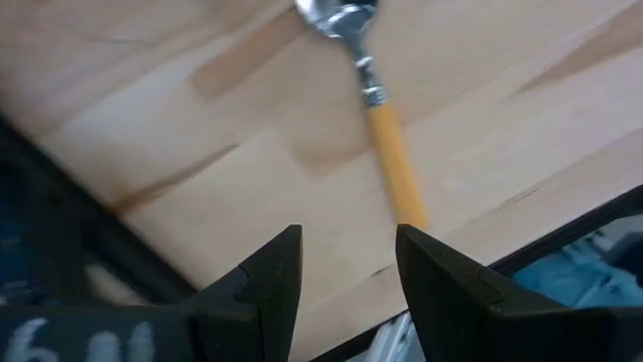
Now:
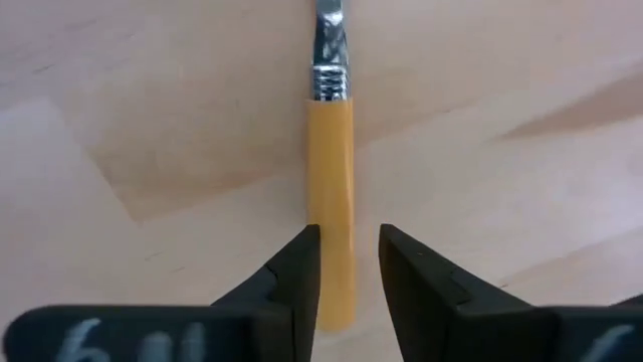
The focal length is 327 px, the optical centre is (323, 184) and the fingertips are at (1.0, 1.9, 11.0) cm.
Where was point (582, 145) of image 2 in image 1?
[570, 86]
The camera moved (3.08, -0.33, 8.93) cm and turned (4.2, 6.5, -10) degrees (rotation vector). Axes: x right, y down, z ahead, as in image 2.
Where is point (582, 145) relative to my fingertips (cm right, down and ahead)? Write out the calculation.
Same point in image 1: (570, 86)
Lens distortion: small
Without the rotation = (570, 86) rotated by (-4.2, -6.5, 10) degrees = (523, 155)
Shift in x = 523 - 582 = -59 px
Pixels from centre = 523 - 323 = 200 px
Depth = (focal length * move right - pixels from centre * move ahead) / shift = (327 * 3.08 - 200 * 8.93) / (-59) = (1007.16 - 1786) / (-59) = -778.84 / (-59) = 13.2 cm
Right of the camera = (x - centre x) * depth / focal length = (582 - 323) * 13.2 / 327 = 10.5 cm
Down from the camera = (y - centre y) * depth / focal length = (145 - 184) * 13.2 / 327 = -1.6 cm
Offset = (right, down, depth) - fingertips = (10.5, -1.6, 13.2) - (1.0, 1.9, 11.0) = (9.5, -3.5, 2.2) cm
Between the fingers? no
